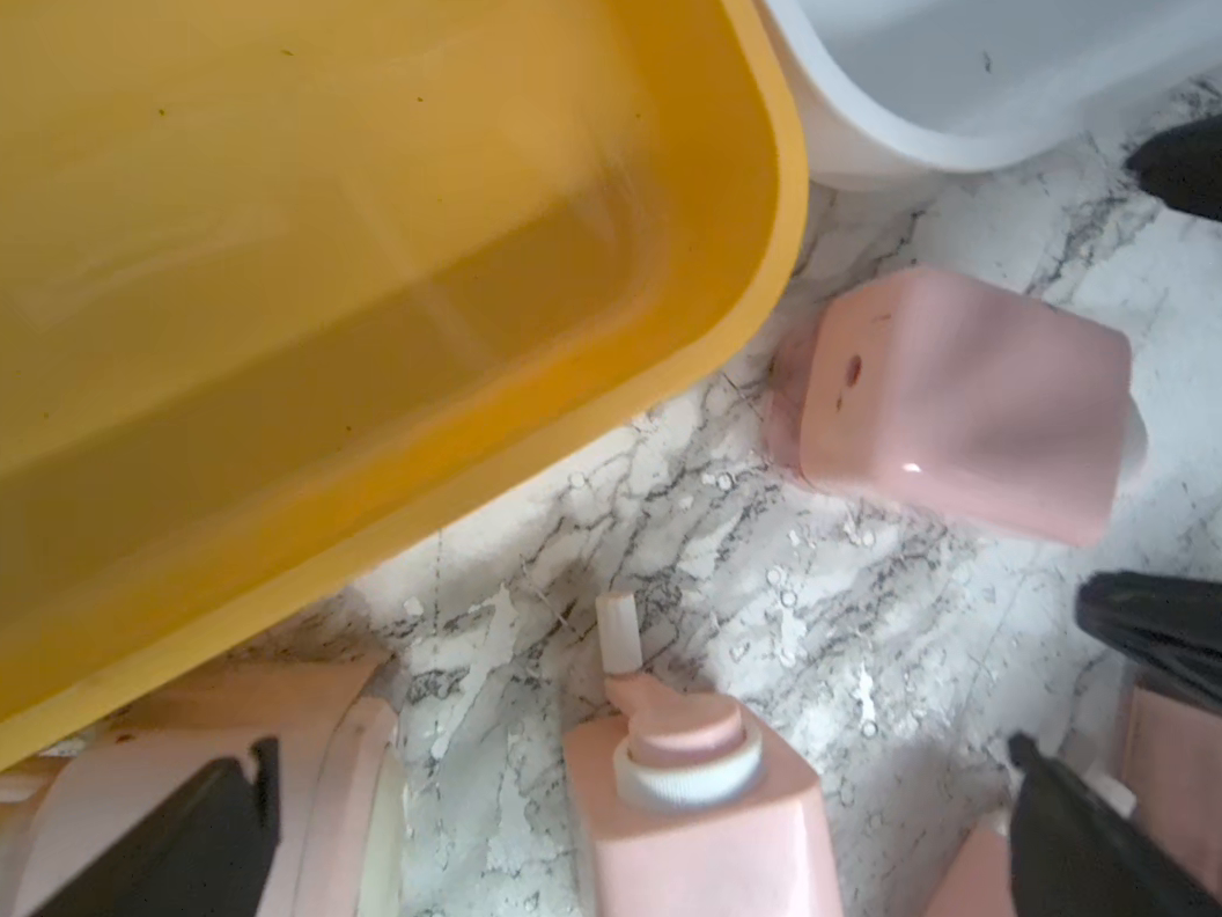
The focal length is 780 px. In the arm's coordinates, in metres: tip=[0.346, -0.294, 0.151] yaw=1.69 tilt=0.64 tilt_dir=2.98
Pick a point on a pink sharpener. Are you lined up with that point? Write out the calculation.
Pink sharpener: at (713, 873)
Going straight down, the gripper lands at: (524, 605)
Error right in the image ≈ 0.032 m
Error up in the image ≈ -0.039 m
Image right, in the arm's axes = (cos(yaw), sin(yaw)) = (cos(1.69), sin(1.69)) = (-0.119, 0.993)
Image up, in the arm's axes = (-sin(yaw), cos(yaw)) = (-0.993, -0.119)
Move = error right × image right + error up × image up = 0.032 × (-0.119, 0.993) + (-0.039) × (-0.993, -0.119) = (0.035, 0.036) m
Goal = tip + move = (0.346, -0.294) + (0.035, 0.036) = (0.381, -0.258) m
Length of the move = √(0.035² + 0.036²) = 0.050 m
Lined up (within 0.02 m)? 0.050 ≥ 0.02, so no
